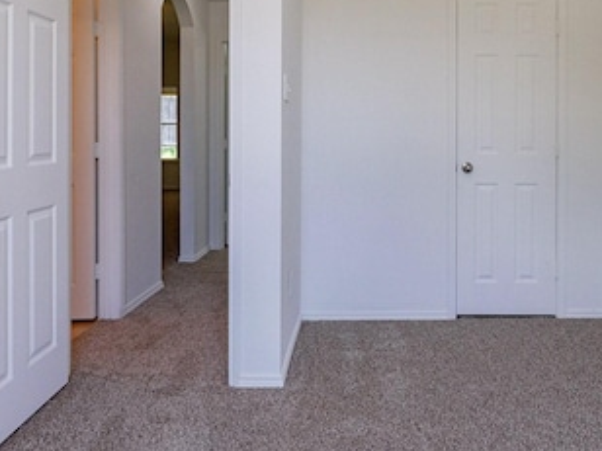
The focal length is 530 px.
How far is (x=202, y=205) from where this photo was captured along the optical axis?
5.12 meters

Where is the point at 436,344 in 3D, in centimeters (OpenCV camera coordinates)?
(71, 60, 279)

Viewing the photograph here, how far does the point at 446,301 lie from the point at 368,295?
458 mm

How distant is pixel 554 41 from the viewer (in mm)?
2853

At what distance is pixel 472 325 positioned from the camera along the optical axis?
304 centimetres

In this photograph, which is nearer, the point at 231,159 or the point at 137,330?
the point at 231,159

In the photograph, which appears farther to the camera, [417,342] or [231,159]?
[417,342]

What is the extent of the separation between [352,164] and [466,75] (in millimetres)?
846

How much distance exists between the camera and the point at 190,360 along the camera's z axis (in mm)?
2738

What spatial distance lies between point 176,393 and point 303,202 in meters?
1.19

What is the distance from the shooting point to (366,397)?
228 centimetres

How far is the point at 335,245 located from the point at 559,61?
66.6 inches

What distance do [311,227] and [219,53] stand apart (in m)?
2.72

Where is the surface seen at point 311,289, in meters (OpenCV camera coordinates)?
(0.08, 0.36, 3.18)

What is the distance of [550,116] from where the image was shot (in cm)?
293

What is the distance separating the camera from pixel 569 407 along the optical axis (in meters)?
2.12

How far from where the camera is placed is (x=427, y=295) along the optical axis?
10.3 feet

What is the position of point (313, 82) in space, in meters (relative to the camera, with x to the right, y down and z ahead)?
(0.08, -0.82, 2.98)

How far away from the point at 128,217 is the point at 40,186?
1270 mm

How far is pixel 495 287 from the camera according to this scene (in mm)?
3136
